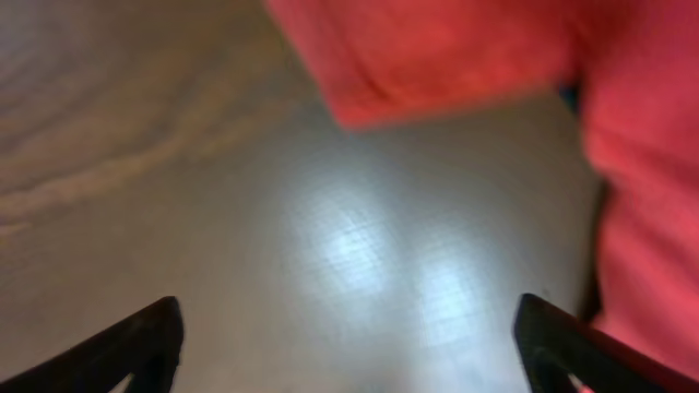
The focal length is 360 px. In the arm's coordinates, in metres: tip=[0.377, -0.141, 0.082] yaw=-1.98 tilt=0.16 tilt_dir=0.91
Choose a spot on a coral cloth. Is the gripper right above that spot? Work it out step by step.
Coral cloth: at (409, 58)
Spot straight below the gripper: (375, 193)
Offset right in the picture ≈ 0.012 m
Offset up in the picture ≈ 0.064 m
Picture right, in the arm's axes = (cos(yaw), sin(yaw)) = (cos(-1.98), sin(-1.98)) = (-0.398, -0.917)
Picture up, in the arm's axes = (-sin(yaw), cos(yaw)) = (0.917, -0.398)
Move = offset right · picture right + offset up · picture up = 0.012 · (-0.398, -0.917) + 0.064 · (0.917, -0.398) = (0.054, -0.036) m
Target = tip + move = (0.377, -0.141) + (0.054, -0.036) = (0.431, -0.177) m
Distance to move = √(0.054² + (-0.036)²) = 0.065 m
Lined up (within 0.02 m)? 0.065 ≥ 0.02, so no
